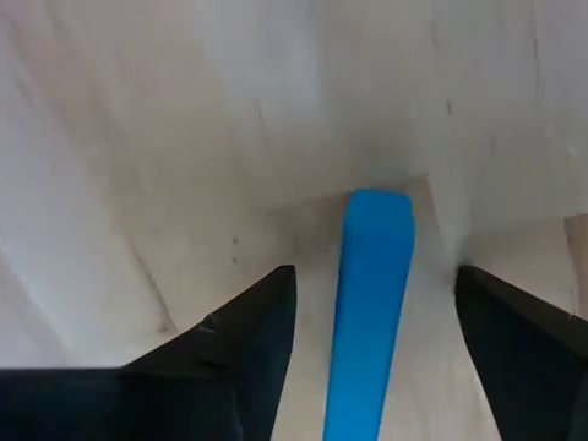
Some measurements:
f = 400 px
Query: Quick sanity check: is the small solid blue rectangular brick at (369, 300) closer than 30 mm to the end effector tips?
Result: Yes
